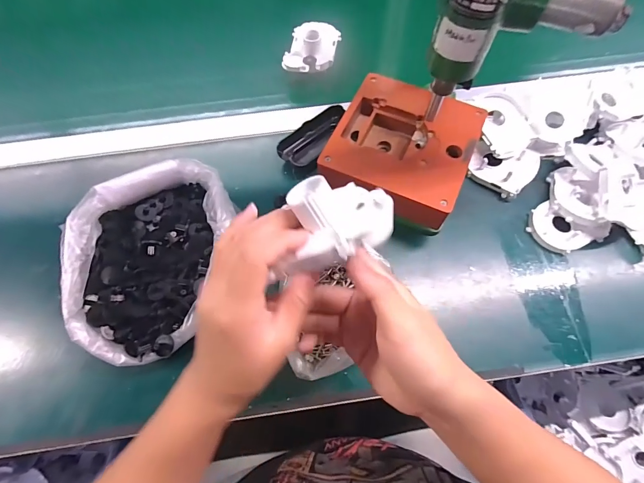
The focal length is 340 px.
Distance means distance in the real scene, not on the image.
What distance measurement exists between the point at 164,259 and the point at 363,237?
0.837 ft

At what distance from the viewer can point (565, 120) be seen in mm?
422

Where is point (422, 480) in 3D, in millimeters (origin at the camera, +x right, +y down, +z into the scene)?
(88, 210, 296)

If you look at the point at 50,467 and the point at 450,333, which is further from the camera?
the point at 50,467

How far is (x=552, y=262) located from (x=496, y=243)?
65 mm

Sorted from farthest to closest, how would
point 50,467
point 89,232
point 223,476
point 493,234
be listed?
1. point 50,467
2. point 223,476
3. point 493,234
4. point 89,232

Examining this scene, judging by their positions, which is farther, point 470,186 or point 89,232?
point 470,186

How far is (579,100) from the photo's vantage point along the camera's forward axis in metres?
0.421

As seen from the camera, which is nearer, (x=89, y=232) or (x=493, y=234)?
(x=89, y=232)

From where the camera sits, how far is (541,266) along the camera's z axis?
389mm

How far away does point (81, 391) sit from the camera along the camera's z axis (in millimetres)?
396

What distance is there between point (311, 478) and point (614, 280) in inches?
15.22

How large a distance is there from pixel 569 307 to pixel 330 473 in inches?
12.09

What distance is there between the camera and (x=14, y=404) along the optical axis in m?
0.352

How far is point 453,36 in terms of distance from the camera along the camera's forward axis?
246 millimetres

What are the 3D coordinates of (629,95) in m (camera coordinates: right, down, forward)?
(0.410, -0.195, 0.450)

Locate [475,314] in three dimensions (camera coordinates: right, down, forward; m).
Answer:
(0.169, 0.081, 0.373)

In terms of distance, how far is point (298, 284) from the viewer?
20.8 cm

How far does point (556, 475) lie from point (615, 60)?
62.0cm

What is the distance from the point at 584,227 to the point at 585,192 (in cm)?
4.6

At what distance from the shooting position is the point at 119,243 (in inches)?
13.74

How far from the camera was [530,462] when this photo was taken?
0.716ft

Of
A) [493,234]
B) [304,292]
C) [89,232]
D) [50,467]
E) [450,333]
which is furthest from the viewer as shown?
[50,467]
